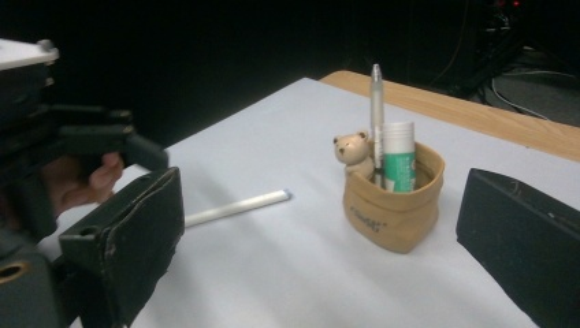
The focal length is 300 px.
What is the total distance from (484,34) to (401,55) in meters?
0.41

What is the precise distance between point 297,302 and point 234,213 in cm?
13.2

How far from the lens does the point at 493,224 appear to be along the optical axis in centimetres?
7.6

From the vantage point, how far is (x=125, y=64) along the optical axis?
2.499 ft

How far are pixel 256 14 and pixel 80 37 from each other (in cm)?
54.0

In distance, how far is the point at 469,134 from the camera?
14.43 inches

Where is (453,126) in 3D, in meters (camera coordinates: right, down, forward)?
(0.213, -0.048, 0.385)

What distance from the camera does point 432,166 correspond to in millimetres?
244

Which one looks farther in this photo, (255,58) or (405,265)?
(255,58)

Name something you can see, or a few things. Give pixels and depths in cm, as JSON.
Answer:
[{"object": "white pen", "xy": [235, 205], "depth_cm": 33.9}, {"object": "beige bear", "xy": [354, 153], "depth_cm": 23.5}, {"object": "pale-blue mat", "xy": [274, 274], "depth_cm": 27.2}, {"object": "tan pouch", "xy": [396, 205], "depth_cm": 22.4}, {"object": "green-and-white glue stick", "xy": [398, 160], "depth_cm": 24.4}]

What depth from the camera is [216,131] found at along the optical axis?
19.88 inches

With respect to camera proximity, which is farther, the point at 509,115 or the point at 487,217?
the point at 509,115

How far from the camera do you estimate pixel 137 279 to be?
66 millimetres

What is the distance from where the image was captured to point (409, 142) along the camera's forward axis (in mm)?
243

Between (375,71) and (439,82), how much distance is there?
141.7 cm

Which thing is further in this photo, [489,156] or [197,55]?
[197,55]

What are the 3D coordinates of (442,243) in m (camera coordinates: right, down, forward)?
(0.135, 0.071, 0.261)

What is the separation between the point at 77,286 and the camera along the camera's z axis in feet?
0.19
